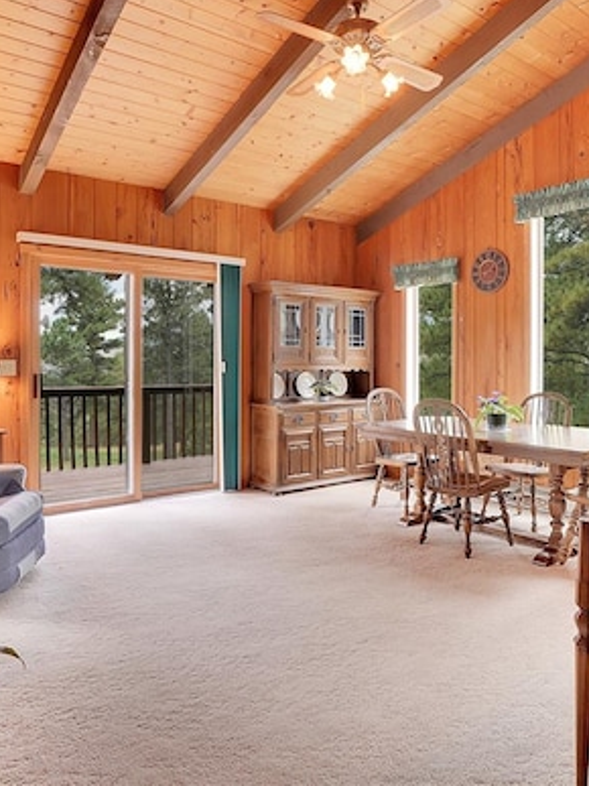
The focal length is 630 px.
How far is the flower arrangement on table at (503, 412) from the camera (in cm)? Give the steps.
Opposite edges: (477, 409), (522, 409)
True size ≈ 31.2 cm
Size in pixels = 522 − 477 = 45 px
Distance = focal length × true size / size in pixels = 630 × 31.2 / 45 = 436.8 cm
